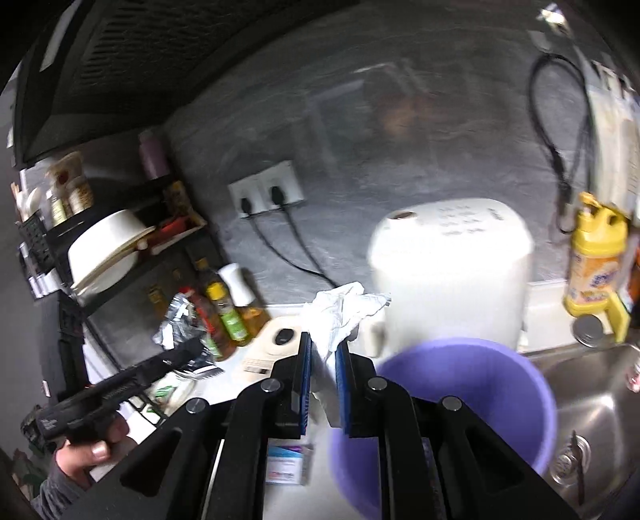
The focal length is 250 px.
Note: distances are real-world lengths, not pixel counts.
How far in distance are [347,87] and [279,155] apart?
0.631 feet

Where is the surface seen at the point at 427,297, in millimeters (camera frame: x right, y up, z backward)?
(108, -23, -230)

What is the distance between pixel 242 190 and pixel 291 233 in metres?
0.151

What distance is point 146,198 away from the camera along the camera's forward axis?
558mm

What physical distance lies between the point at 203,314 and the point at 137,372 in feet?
1.511

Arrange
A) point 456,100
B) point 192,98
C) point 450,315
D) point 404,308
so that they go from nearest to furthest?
point 450,315 → point 404,308 → point 456,100 → point 192,98

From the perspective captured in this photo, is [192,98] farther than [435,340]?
Yes

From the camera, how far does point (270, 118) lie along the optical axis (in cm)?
41.3

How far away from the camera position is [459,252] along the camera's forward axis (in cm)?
20.5

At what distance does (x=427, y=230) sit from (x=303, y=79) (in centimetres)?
35.7

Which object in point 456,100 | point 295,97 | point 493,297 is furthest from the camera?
point 295,97

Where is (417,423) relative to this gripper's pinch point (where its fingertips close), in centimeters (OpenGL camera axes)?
(2.6, -0.6, 7.2)

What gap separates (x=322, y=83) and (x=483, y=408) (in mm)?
552

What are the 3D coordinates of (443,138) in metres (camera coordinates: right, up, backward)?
(0.205, 0.226, -0.328)

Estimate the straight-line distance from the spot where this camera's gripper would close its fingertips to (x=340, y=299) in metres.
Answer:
0.025

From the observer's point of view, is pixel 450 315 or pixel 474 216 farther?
pixel 474 216

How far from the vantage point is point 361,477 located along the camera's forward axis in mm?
170

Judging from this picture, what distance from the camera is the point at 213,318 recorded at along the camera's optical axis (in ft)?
1.905

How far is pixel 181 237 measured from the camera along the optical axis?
20.09 inches

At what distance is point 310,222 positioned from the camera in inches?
19.95

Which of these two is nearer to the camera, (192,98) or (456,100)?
(456,100)

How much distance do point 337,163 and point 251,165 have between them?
0.194 metres

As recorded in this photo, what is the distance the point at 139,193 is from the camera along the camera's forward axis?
0.448 m

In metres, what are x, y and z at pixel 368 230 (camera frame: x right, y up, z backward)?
(0.094, 0.085, -0.468)

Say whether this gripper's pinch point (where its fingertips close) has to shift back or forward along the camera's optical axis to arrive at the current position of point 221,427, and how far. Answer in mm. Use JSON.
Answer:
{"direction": "back", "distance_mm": 67}

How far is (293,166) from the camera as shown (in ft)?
1.484

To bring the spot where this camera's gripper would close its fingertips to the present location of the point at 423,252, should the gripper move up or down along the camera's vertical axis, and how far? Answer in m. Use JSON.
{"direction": "up", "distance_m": 0.057}
